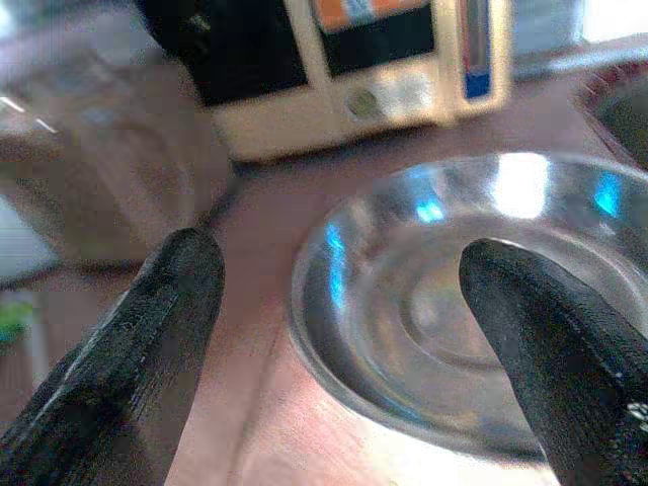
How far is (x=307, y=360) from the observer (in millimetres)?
166

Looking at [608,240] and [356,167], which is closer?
[608,240]

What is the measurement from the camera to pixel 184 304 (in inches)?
2.94

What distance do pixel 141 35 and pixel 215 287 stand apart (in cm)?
21.3

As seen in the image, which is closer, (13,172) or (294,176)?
(13,172)

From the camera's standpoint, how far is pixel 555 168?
0.206 meters

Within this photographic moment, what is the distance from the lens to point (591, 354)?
2.39 inches

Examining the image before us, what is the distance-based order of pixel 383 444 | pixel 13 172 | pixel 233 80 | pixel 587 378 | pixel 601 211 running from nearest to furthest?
pixel 587 378
pixel 383 444
pixel 601 211
pixel 13 172
pixel 233 80

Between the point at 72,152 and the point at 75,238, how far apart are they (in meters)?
0.071

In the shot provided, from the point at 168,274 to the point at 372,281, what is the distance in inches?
5.55

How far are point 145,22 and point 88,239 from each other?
0.141 metres

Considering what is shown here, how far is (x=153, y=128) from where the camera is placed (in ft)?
0.784

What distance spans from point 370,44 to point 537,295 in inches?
9.11

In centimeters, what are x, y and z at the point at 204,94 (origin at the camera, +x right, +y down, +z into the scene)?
(-9.3, -11.1, 29.7)

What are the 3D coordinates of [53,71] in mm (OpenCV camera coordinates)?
(-144, -91, 209)

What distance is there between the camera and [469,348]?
0.546 feet

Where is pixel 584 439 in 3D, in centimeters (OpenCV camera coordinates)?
(3.9, 3.0, 6.2)

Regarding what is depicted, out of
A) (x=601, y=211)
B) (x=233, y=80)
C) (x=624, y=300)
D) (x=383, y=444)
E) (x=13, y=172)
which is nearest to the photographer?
(x=383, y=444)

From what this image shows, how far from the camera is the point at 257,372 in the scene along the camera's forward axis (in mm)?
185

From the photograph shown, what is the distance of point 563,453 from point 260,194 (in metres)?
0.268

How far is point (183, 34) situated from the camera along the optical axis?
0.273m

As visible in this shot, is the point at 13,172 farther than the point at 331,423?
Yes

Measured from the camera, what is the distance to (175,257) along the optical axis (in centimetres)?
8.4
